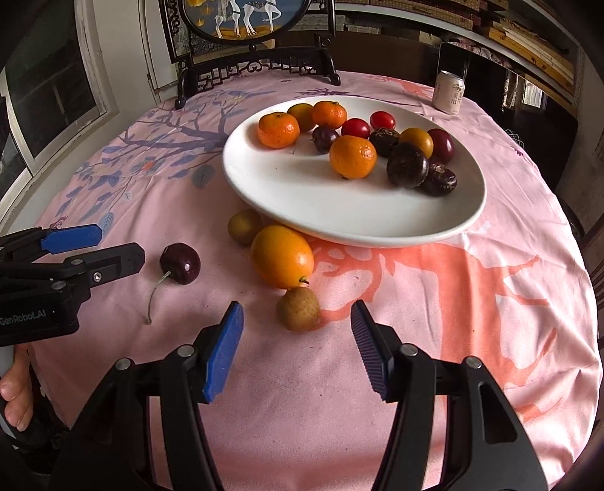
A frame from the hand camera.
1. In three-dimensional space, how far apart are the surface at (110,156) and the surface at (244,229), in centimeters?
approx. 39.7 centimeters
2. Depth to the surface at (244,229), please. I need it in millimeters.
approx. 155 millimeters
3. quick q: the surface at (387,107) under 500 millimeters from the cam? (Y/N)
Y
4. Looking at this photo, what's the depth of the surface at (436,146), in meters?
approx. 0.194 meters
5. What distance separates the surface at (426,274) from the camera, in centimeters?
approx. 14.4 centimeters
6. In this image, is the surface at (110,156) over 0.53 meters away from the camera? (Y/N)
N
